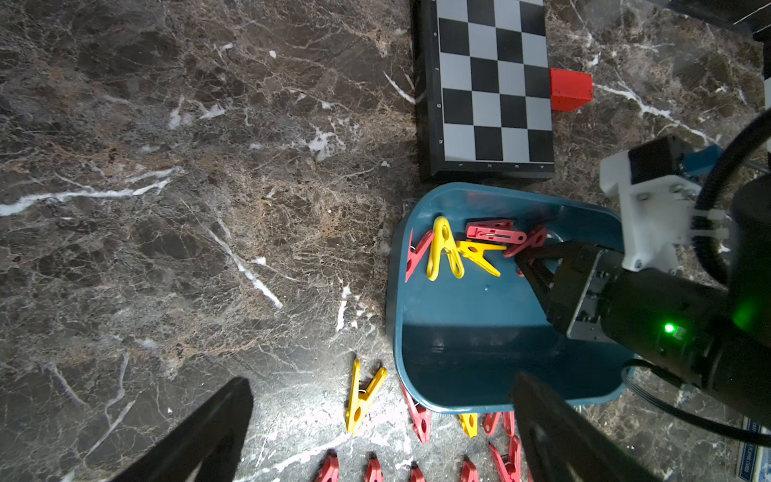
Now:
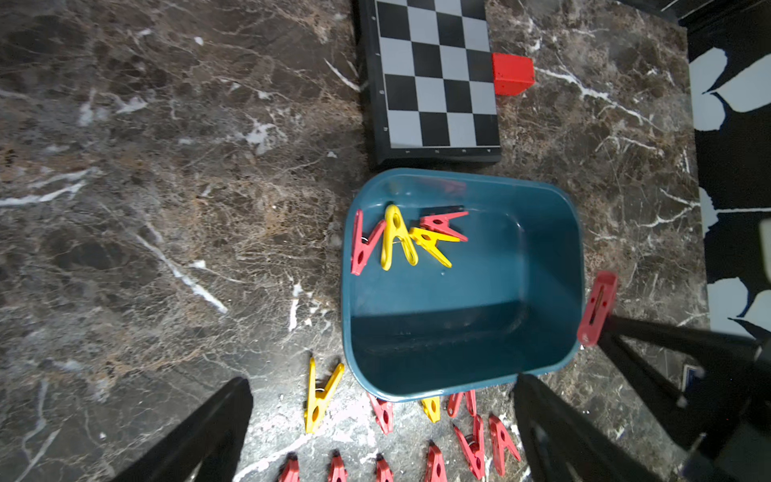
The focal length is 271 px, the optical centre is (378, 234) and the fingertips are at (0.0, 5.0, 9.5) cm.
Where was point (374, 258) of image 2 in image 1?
[420, 267]
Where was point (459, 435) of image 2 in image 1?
[495, 453]
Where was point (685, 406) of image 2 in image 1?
out of view
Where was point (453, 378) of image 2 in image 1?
[494, 397]
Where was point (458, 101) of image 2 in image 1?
[513, 116]
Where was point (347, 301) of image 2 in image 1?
[400, 307]
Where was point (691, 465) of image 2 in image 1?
out of view
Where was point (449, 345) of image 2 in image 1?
[489, 363]
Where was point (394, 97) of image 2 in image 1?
[451, 111]
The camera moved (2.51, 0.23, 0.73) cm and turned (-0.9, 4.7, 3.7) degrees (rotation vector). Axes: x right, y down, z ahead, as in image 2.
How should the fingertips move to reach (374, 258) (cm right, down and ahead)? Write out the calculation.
Same point in image 1: (420, 267)
Lens distortion: small
With the camera's turn undone = (420, 267) rotated by (0.9, -4.7, -3.7) degrees = (399, 260)
Disparity in x = 399 − 374 = 25 px
Pixels from centre = 399 − 378 = 21 px
Depth = (focal length × move right − pixels from centre × move ahead) ÷ disparity = (271 × 2.51 − 21 × 0.73) ÷ 25 = (680.21 − 15.33) ÷ 25 = 664.88 ÷ 25 = 26.6 cm
Right of the camera ≈ -0.5 cm
Down from the camera ≈ 2.2 cm
Offset = (right, down, depth) − fingertips = (-0.5, 2.2, 26.6) − (0.0, 5.0, 9.5) = (-0.5, -2.8, 17.1) cm
If I closed now, would that point be between the fingertips? no
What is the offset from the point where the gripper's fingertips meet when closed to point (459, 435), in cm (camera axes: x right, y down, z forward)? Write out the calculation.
Same point in image 1: (495, 453)
Lens distortion: small
With the camera's turn undone = (495, 453) rotated by (0.9, -4.7, -3.7) degrees = (481, 432)
Disparity in x = 481 − 459 = 22 px
Pixels from centre = 481 − 378 = 103 px
Depth = (focal length × move right − pixels from centre × move ahead) ÷ disparity = (271 × 2.51 − 103 × 0.73) ÷ 22 = (680.21 − 75.19) ÷ 22 = 605.02 ÷ 22 = 27.5 cm
Right of the camera ≈ 8.3 cm
Down from the camera ≈ 19.2 cm
Offset = (right, down, depth) − fingertips = (8.3, 19.2, 27.5) − (0.0, 5.0, 9.5) = (8.3, 14.2, 18.0) cm
If I closed now, would that point be between the fingertips? no
